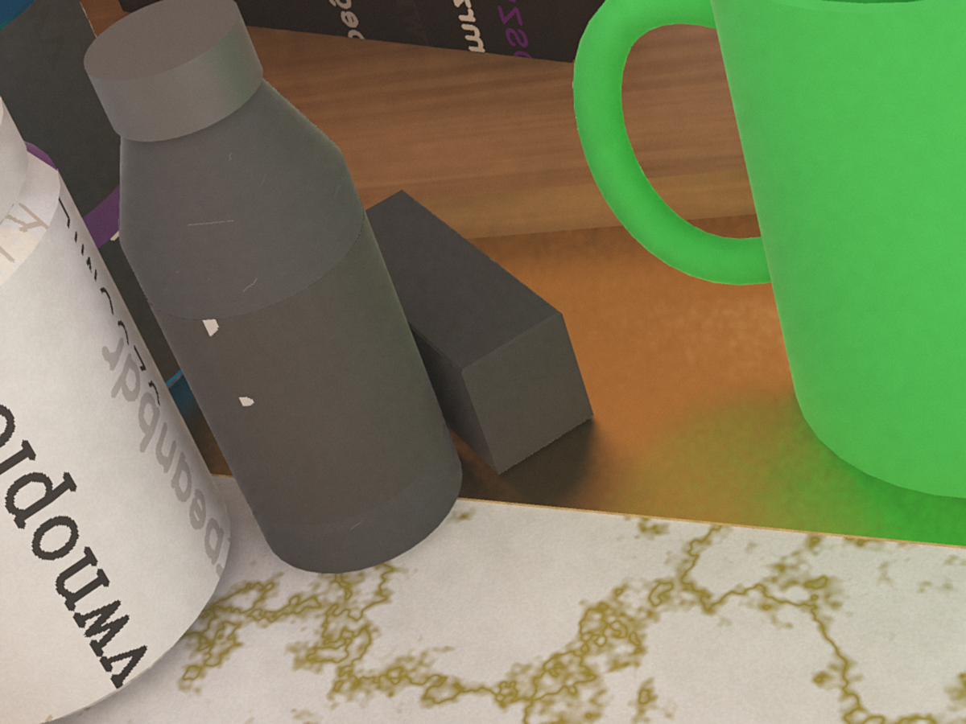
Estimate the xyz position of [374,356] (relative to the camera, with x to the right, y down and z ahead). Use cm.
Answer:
(-2.2, -0.1, 35.2)

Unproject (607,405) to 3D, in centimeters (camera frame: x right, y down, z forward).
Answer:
(2.8, 1.0, 39.6)

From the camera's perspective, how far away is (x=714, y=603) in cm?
34.3

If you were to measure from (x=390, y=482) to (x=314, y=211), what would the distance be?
0.065 m

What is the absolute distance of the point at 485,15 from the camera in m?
0.497

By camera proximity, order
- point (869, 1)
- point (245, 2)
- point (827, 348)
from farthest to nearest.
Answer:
point (245, 2) > point (869, 1) > point (827, 348)

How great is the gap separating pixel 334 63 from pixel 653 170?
13.2 centimetres

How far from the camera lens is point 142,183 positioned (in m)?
0.327

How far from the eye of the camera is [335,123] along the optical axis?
1.643 ft

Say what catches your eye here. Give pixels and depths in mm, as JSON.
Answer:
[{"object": "bottle", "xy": [271, 292], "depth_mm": 332}]

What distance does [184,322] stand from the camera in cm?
33.9

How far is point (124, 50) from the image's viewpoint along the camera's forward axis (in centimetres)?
32.2

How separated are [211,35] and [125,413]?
0.078 m

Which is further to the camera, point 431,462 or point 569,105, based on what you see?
point 569,105

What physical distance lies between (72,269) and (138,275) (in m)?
0.013

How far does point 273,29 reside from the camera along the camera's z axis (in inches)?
21.99

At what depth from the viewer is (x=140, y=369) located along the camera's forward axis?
355mm

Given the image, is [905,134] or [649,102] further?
[649,102]
